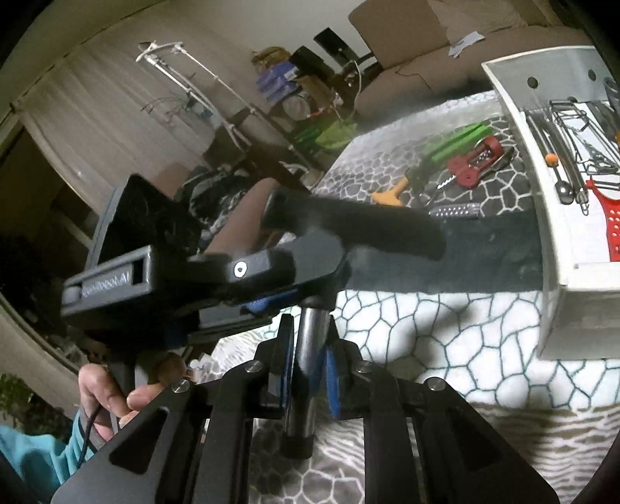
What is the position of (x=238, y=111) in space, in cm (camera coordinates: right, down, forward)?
(-39.5, -86.5, 118.9)

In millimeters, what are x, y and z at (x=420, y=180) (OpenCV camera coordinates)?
(164, -110, 299)

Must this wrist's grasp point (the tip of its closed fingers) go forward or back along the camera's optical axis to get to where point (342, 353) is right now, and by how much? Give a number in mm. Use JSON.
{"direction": "back", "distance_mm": 40}

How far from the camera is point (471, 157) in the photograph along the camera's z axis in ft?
0.796

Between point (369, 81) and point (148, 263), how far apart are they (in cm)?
150.9

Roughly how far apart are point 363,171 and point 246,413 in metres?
0.483

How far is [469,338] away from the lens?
0.154m

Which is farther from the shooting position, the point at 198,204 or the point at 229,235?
the point at 198,204

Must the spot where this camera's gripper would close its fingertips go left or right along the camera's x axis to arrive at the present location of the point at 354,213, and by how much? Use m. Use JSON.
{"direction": "right", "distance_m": 0.021}

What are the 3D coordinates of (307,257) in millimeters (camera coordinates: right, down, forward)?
(1, 0, 90)

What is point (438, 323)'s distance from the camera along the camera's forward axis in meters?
0.185

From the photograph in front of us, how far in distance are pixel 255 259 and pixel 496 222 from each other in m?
0.245

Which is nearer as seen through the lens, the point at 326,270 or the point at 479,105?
the point at 326,270

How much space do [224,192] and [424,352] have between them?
41.89 inches

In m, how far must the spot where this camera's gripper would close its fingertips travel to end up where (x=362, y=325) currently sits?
0.137

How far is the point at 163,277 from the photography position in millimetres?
64

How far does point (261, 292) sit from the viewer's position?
8.8 cm

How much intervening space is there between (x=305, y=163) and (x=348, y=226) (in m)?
1.405

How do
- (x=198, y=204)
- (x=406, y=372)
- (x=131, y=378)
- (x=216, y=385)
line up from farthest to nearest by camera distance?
(x=198, y=204)
(x=406, y=372)
(x=131, y=378)
(x=216, y=385)

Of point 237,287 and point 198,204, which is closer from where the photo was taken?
point 237,287

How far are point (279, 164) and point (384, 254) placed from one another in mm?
887

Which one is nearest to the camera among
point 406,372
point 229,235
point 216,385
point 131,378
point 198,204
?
point 216,385

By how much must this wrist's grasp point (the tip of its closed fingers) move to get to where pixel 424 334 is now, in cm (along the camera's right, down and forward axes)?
(10.7, 3.2, 5.8)

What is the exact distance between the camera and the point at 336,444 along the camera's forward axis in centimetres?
17.0

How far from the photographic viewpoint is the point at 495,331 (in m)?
0.139

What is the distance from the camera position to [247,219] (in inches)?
37.58

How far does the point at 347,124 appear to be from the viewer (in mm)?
1233
